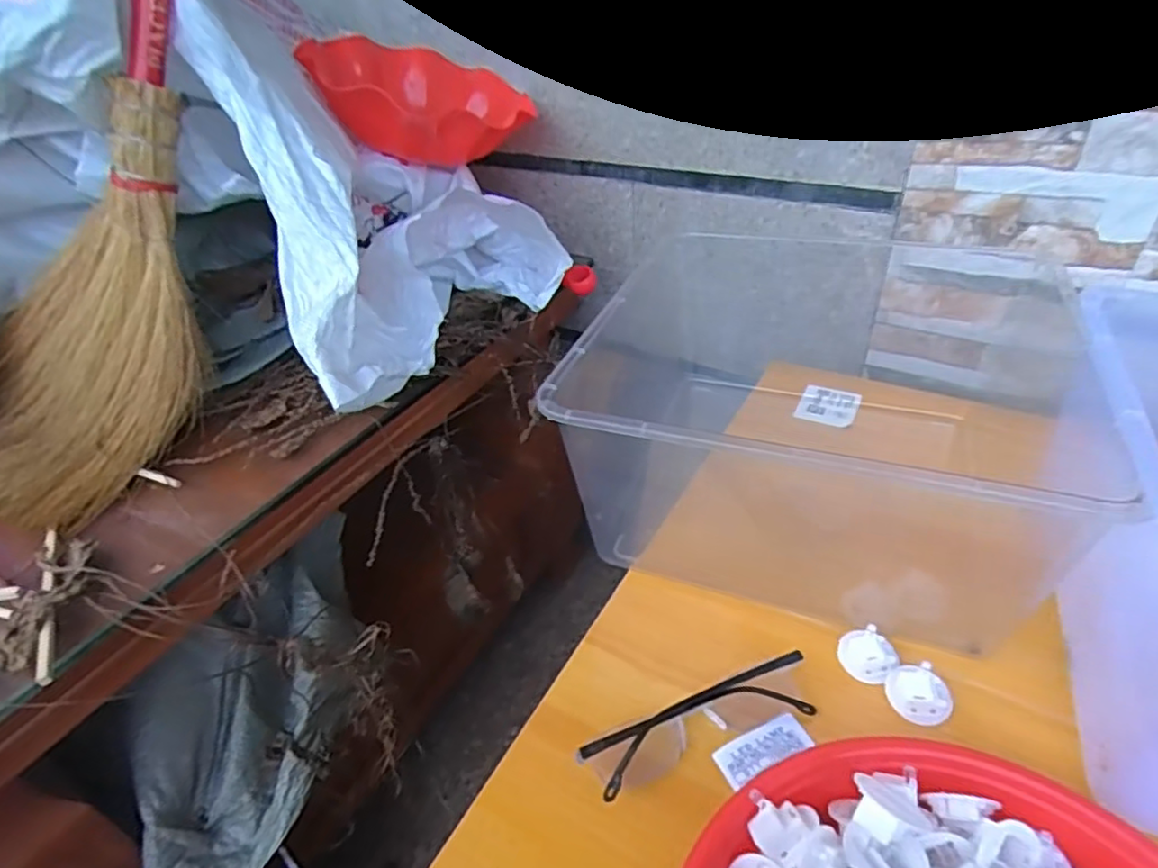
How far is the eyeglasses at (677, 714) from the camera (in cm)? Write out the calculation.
Edges: (575, 755), (803, 657)
True span ≈ 13.2 cm
Span in the image = √((803 − 575)² + (755 − 657)²) = 248 px
Focal length ≈ 630 px
Distance = focal length × true span / span in the image = 630 × 13.2 / 248 = 33.5 cm
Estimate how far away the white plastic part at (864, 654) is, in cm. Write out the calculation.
Edges: (843, 635), (884, 682)
True span ≈ 3.6 cm
Span in the image = √((884 − 843)² + (682 − 635)²) = 62 px
Distance = focal length × true span / span in the image = 630 × 3.6 / 62 = 36.6 cm
